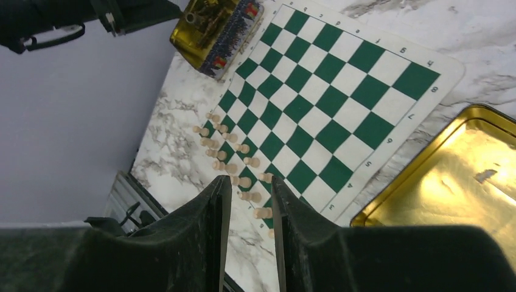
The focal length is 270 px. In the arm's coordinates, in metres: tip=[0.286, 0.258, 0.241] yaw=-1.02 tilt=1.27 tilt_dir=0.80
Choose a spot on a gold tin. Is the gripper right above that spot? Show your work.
Gold tin: at (454, 187)
Going straight down, the gripper lands at: (369, 207)
Error right in the picture ≈ 0.086 m
Error up in the picture ≈ 0.014 m
Picture right, in the arm's axes = (cos(yaw), sin(yaw)) = (cos(-1.02), sin(-1.02)) = (0.523, -0.852)
Picture up, in the arm's axes = (-sin(yaw), cos(yaw)) = (0.852, 0.523)
Move = error right × picture right + error up × picture up = 0.086 × (0.523, -0.852) + 0.014 × (0.852, 0.523) = (0.057, -0.066) m
New position = tip + move = (0.286, 0.258) + (0.057, -0.066) = (0.343, 0.192) m
Distance to move = √(0.057² + (-0.066)²) = 0.087 m
Lined up (within 0.02 m)? 0.087 ≥ 0.02, so no
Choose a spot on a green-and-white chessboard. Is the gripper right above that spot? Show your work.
Green-and-white chessboard: at (336, 89)
Going straight down, the gripper lands at: (369, 207)
Error right in the picture ≈ -0.024 m
Error up in the picture ≈ 0.164 m
Picture right, in the arm's axes = (cos(yaw), sin(yaw)) = (cos(-1.02), sin(-1.02)) = (0.523, -0.852)
Picture up, in the arm's axes = (-sin(yaw), cos(yaw)) = (0.852, 0.523)
Move = error right × picture right + error up × picture up = -0.024 × (0.523, -0.852) + 0.164 × (0.852, 0.523) = (0.127, 0.106) m
New position = tip + move = (0.286, 0.258) + (0.127, 0.106) = (0.413, 0.364) m
Distance to move = √(0.127² + 0.106²) = 0.165 m
Lined up (within 0.02 m)? 0.165 ≥ 0.02, so no
